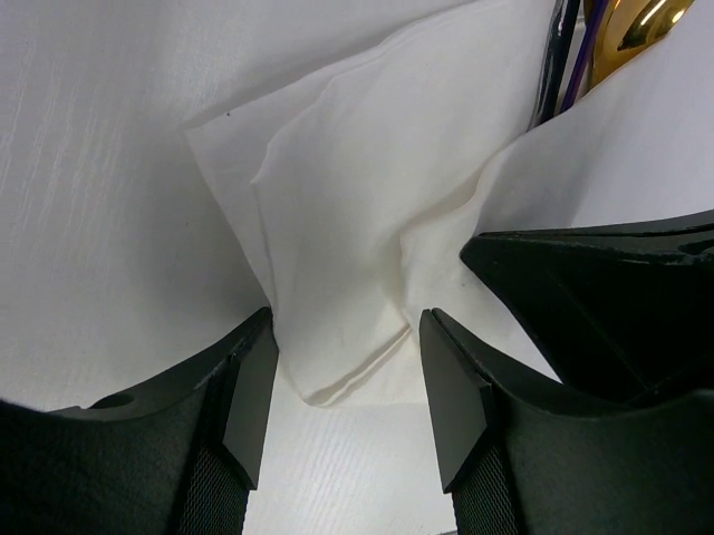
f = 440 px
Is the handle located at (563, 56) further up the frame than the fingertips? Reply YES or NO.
YES
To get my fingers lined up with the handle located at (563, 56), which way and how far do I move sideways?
right by 8.3 centimeters
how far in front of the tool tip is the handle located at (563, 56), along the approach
8.7 centimeters
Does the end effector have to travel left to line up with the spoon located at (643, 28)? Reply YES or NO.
NO
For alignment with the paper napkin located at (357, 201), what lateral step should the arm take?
right by 0.3 centimeters
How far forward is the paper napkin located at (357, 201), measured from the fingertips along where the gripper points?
3.1 centimeters
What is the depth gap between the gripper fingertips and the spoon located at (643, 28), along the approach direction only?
9.1 centimeters
